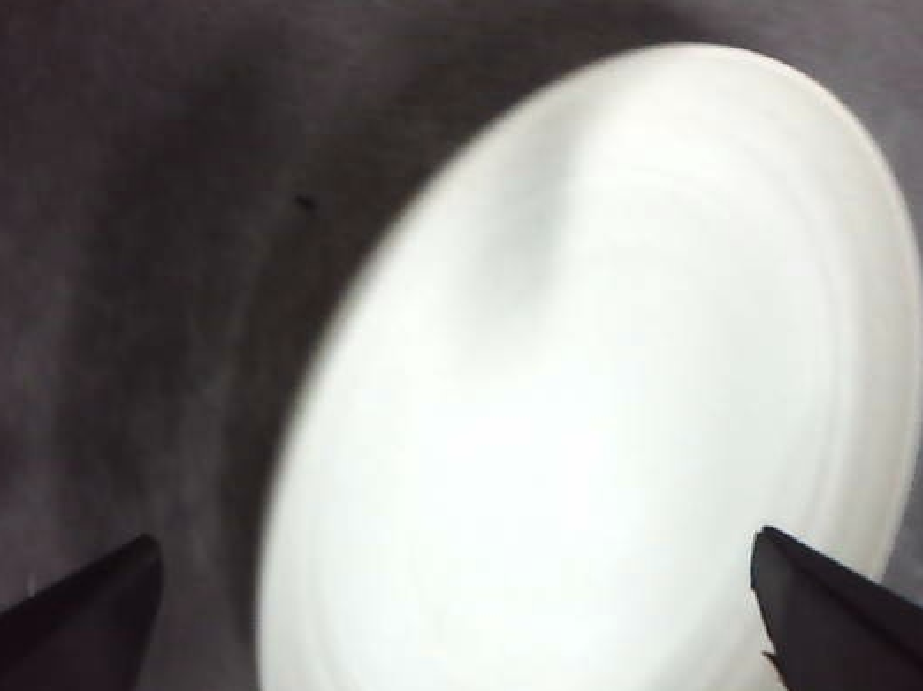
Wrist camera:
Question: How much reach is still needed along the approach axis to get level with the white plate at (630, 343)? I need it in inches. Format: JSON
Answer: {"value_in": 3.5}

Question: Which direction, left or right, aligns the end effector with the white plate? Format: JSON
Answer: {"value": "right"}

